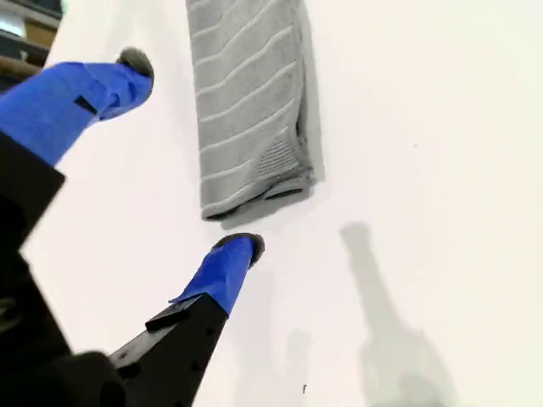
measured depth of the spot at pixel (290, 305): 0.247 m.
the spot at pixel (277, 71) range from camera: 0.272 m.
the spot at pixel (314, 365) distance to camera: 0.227 m.
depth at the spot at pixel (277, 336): 0.251 m.
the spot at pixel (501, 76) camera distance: 0.177 m.
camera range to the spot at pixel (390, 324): 0.199 m.
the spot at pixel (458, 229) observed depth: 0.183 m.
